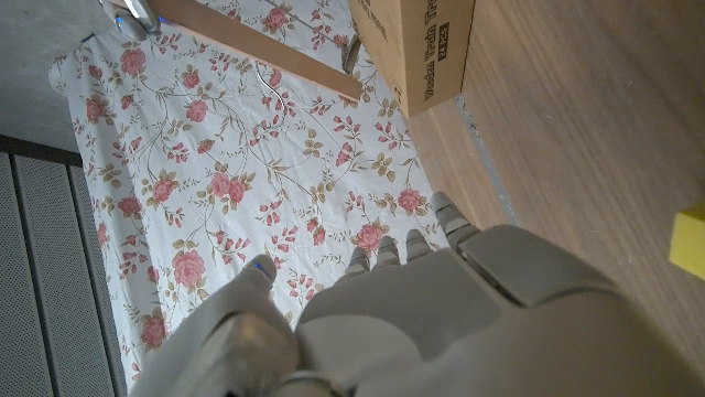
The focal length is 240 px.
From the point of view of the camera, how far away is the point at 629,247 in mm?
156

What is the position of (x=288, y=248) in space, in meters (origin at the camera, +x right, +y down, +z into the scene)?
(-0.140, 0.096, 0.579)

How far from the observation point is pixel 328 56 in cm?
62.6

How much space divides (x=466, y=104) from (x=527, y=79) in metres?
0.095

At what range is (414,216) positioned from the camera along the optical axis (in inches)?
21.60

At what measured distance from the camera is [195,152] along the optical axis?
0.648 m

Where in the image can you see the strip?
[264,50]

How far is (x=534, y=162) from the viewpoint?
0.688ft

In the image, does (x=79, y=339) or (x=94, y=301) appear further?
(x=94, y=301)

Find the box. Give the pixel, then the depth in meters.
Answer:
(424, 44), 0.216 meters

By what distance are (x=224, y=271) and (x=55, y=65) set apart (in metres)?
0.844

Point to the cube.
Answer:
(691, 238)

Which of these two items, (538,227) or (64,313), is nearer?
(538,227)

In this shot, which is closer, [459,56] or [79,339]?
[459,56]

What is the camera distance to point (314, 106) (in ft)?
2.023

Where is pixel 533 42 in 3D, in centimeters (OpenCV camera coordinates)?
(12.8, -10.2, 16.9)

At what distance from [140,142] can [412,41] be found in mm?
775

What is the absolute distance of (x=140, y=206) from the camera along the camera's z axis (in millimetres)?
671

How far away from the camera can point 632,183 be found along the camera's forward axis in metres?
0.140

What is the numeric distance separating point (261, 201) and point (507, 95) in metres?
0.531
